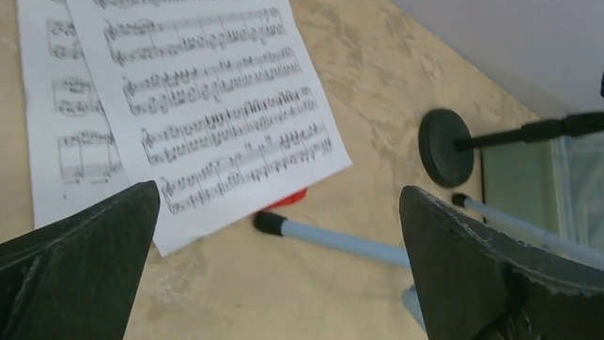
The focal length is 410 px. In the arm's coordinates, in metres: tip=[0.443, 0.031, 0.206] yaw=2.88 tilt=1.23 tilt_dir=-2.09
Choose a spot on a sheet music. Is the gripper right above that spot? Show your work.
Sheet music: pixel (211, 90)
Going straight down, the gripper lands at: (132, 220)
Offset right in the image: about 0.051 m
Offset up in the image: about 0.112 m
Image right, in the arm's axes = (cos(yaw), sin(yaw)) = (cos(2.88), sin(2.88)) = (-0.966, 0.259)
Image up, in the arm's axes = (-sin(yaw), cos(yaw)) = (-0.259, -0.966)
Move = offset right * image right + offset up * image up = 0.051 * (-0.966, 0.259) + 0.112 * (-0.259, -0.966) = (-0.078, -0.095) m
Goal = tip + move = (0.443, 0.031) + (-0.078, -0.095) = (0.365, -0.064) m
Length of the move = sqrt((-0.078)^2 + (-0.095)^2) = 0.123 m
Lined up (within 0.02 m)? 0.123 >= 0.02, so no
